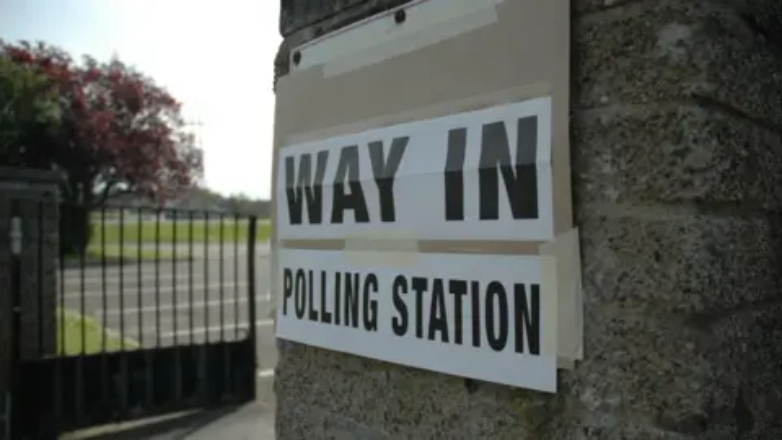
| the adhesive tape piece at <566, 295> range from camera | 146 cm |
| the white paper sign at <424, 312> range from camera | 159 cm |
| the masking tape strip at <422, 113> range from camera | 160 cm |
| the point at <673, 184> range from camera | 140 cm |
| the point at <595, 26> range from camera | 146 cm |
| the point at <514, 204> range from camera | 150 cm |
